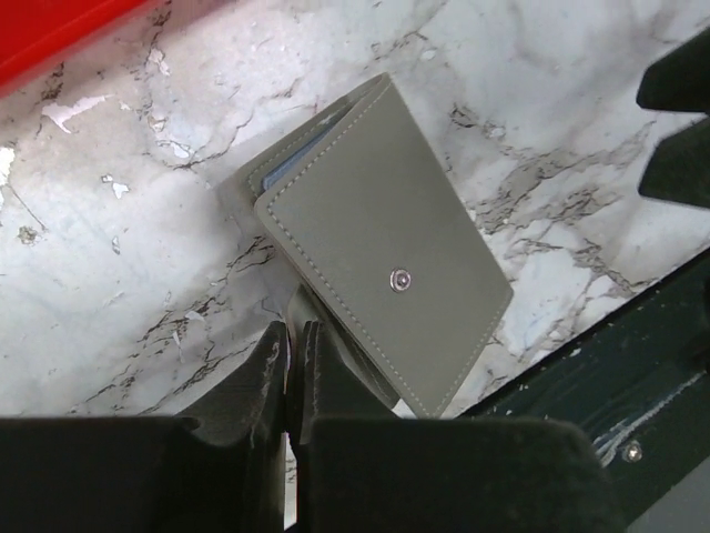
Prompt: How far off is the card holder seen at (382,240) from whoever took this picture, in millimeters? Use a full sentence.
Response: In this image, the depth of the card holder seen at (382,240) is roughly 158 millimeters.

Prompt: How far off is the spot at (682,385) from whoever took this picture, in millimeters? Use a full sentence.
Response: In this image, the depth of the spot at (682,385) is roughly 287 millimeters.

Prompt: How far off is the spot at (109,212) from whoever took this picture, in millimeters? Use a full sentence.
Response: In this image, the depth of the spot at (109,212) is roughly 151 millimeters.

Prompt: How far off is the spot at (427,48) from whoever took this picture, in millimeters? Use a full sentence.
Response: In this image, the depth of the spot at (427,48) is roughly 190 millimeters.

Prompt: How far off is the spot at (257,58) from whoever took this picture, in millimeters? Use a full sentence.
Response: In this image, the depth of the spot at (257,58) is roughly 164 millimeters.

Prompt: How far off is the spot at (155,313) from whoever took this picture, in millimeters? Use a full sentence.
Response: In this image, the depth of the spot at (155,313) is roughly 161 millimeters.

